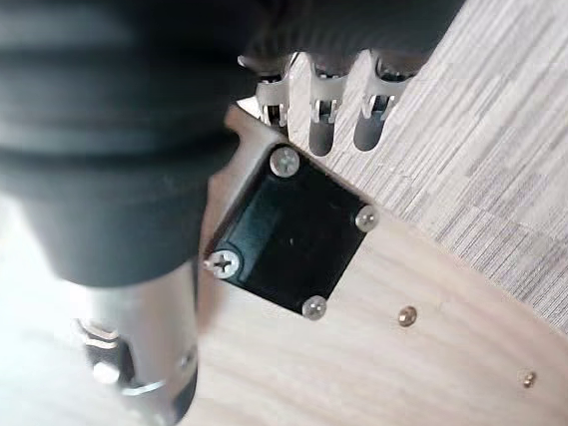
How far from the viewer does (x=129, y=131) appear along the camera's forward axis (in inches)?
2.09

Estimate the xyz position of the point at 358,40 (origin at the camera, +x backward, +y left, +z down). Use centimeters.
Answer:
(-8.1, -1.8, -4.1)

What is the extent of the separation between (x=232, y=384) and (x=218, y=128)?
11.2 cm

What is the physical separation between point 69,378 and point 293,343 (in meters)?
0.09

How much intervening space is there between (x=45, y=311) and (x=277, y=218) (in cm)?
8.9

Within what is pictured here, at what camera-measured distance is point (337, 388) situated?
14.6cm

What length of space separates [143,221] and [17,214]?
0.07 metres

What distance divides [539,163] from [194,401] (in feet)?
3.49

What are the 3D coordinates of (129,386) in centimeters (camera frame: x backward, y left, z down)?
(-8.0, 4.2, 4.7)

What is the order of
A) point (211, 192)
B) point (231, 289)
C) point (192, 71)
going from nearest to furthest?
point (192, 71), point (211, 192), point (231, 289)

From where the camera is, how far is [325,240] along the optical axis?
12.2cm

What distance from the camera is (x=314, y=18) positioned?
72mm

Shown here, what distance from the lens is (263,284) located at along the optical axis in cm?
11.6

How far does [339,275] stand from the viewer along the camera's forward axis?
12.9 cm

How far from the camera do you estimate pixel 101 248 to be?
2.39 inches

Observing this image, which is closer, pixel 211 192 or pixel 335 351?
pixel 211 192

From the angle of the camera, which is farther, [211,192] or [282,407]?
[282,407]

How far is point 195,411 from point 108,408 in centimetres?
3.7

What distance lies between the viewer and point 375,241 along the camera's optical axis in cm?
13.8

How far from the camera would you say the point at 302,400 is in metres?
0.14

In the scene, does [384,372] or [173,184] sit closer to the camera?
[173,184]

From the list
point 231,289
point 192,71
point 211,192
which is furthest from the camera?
point 231,289

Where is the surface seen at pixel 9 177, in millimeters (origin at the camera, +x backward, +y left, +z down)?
(-52, 47, -6)
